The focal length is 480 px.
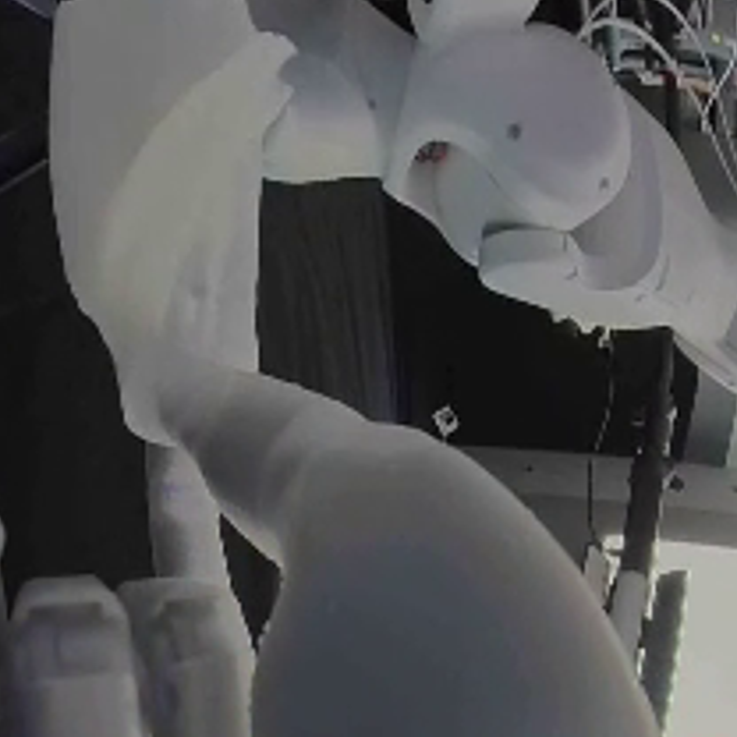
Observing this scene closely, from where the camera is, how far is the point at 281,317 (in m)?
1.517

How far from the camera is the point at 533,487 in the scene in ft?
8.896

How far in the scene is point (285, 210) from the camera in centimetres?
157.4

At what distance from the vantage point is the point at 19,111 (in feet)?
1.944

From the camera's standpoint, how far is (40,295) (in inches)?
25.03

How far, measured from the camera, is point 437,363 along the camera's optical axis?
307.1 centimetres

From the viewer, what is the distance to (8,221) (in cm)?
57.9

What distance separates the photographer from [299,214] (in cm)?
167.7

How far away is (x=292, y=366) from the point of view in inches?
61.84

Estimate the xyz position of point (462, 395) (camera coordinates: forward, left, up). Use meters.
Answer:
(3.086, -0.606, -0.124)
